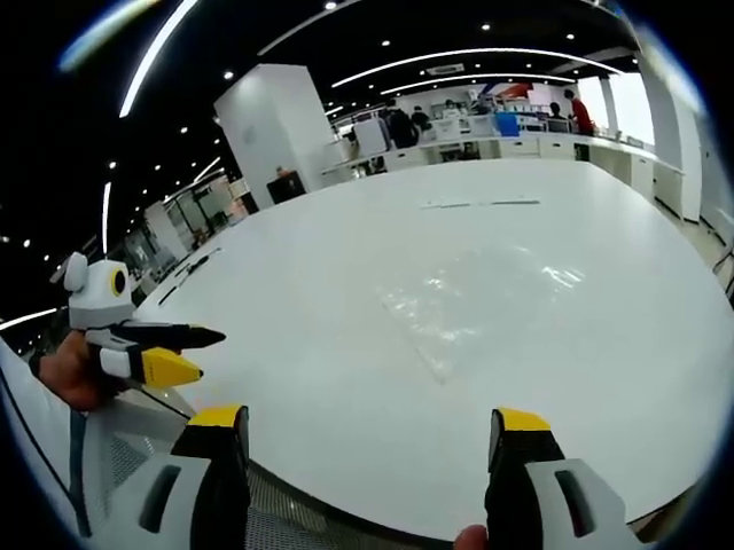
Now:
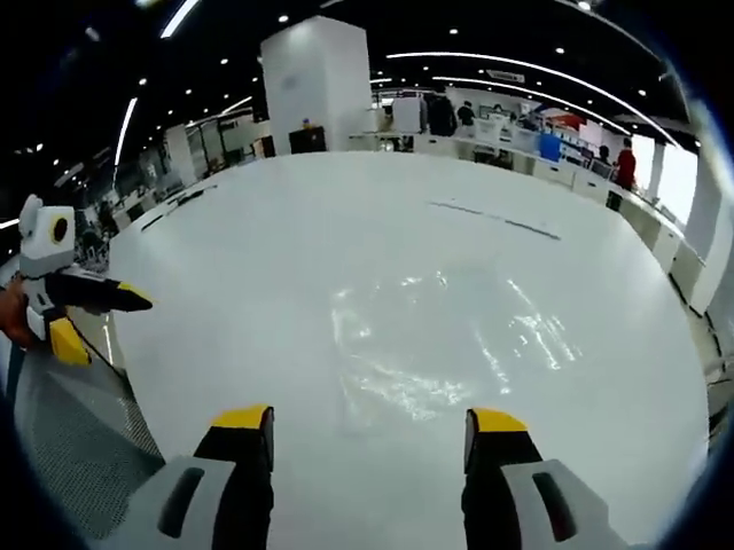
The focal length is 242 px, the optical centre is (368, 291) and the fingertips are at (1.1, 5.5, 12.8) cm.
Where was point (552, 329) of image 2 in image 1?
[571, 277]
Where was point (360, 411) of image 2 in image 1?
[442, 363]
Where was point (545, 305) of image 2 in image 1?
[554, 259]
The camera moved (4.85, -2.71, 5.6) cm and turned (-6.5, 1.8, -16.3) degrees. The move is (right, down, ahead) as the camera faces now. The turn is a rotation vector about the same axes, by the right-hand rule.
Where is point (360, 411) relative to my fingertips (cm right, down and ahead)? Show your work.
Match in image 1: (442, 363)
Lens distortion: small
With the camera's turn undone = (442, 363) rotated by (6.5, -1.8, 16.3) degrees = (413, 350)
Shift in y = 350 - 411 = -61 px
Pixels from centre = 350 - 291 = 59 px
Depth = (focal length * move down - pixels from centre * move ahead) / shift = (242 * (-2.71) - 59 * 5.6) / (-61) = (-655.82 - 330.4) / (-61) = -986.22 / (-61) = 16.2 cm
Right of the camera: about -0.6 cm
Down from the camera: about 8.9 cm
From the fingertips = (right, down, depth) - fingertips = (-0.6, 8.9, 16.2) - (1.1, 5.5, 12.8) = (-1.7, 3.4, 3.4) cm
Between the fingers? no
